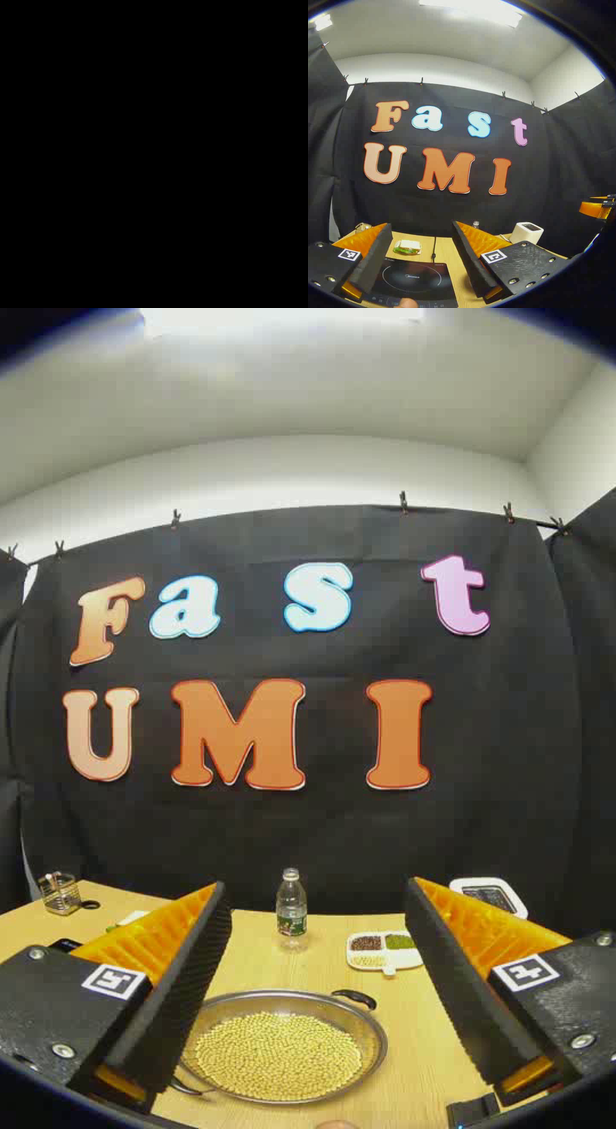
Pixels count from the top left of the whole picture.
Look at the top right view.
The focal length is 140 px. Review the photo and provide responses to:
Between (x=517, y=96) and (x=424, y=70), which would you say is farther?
(x=517, y=96)

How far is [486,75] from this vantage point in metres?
1.50

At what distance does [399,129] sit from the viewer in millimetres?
898

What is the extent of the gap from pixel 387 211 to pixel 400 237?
0.822ft

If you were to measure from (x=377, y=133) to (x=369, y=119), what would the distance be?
165 millimetres

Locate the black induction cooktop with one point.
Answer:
[414, 280]

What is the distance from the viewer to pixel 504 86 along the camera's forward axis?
60.98 inches

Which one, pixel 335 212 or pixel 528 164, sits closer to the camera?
pixel 335 212

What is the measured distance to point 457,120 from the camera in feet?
3.33

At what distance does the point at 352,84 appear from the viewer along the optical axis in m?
0.86

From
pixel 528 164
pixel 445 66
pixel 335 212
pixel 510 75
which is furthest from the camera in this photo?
pixel 510 75

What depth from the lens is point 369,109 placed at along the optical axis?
86.9 cm

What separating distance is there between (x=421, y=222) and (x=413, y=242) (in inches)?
10.89

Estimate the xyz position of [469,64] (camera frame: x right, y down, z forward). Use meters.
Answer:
(0.214, -1.335, 1.480)

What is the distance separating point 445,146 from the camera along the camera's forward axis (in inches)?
37.61

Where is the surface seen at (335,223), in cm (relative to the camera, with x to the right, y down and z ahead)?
(-93.2, 65.0, 59.0)

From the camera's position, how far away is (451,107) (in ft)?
3.36

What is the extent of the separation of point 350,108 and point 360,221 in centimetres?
110.6
